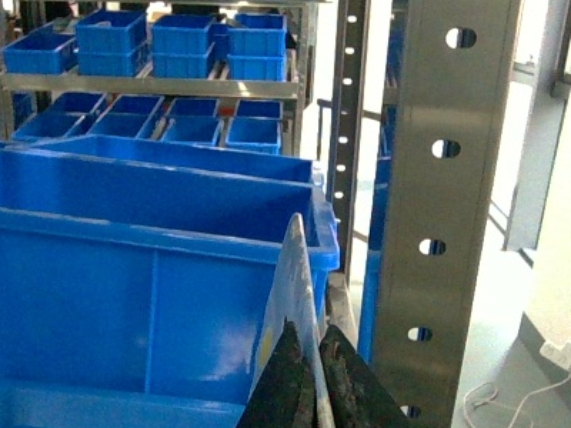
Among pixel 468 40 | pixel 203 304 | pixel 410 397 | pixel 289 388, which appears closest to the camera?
pixel 289 388

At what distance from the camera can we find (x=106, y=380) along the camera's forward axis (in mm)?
483

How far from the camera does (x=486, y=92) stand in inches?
10.10

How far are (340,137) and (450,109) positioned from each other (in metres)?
0.654

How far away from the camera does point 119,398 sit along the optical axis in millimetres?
473

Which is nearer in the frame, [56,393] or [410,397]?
[410,397]

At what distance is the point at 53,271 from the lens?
0.460 meters

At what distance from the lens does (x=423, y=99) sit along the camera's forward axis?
25.9 centimetres

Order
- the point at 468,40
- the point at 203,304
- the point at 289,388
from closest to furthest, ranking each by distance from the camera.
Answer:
the point at 289,388 → the point at 468,40 → the point at 203,304

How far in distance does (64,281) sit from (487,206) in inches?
13.28

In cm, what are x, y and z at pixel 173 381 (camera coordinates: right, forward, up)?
(-9.3, 47.9, -14.0)

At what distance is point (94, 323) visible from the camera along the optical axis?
1.543 feet

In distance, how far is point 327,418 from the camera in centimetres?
7.9

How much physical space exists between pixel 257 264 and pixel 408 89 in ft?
0.762

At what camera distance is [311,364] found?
0.279 ft

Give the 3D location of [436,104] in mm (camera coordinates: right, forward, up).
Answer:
(68, 260, 49)

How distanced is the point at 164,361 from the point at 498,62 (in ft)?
1.147

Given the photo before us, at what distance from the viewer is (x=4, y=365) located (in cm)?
48.5

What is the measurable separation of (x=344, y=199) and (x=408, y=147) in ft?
2.247

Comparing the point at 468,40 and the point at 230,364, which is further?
the point at 230,364

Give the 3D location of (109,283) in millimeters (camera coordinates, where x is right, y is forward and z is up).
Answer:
(-142, 461, -56)

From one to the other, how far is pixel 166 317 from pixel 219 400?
8.5cm

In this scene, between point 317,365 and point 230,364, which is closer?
point 317,365
